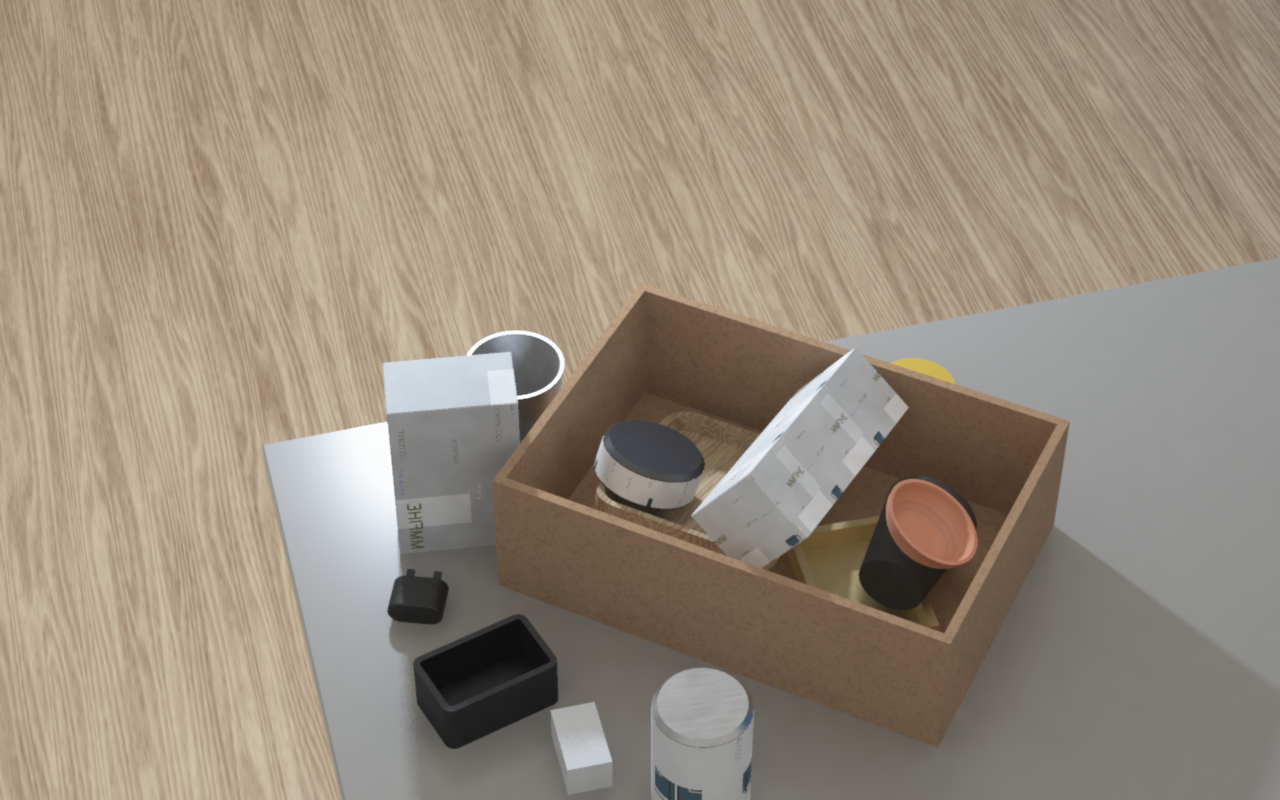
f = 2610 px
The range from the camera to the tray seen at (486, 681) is 203 cm.
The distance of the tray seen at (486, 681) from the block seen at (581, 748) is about 12 cm.
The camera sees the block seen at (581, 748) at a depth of 195 cm.
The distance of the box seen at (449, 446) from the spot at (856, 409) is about 32 cm.
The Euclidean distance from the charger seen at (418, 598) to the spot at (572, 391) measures 21 cm.
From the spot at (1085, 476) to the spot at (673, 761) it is 51 cm.
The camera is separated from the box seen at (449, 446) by 205 cm.
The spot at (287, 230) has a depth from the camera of 389 cm.
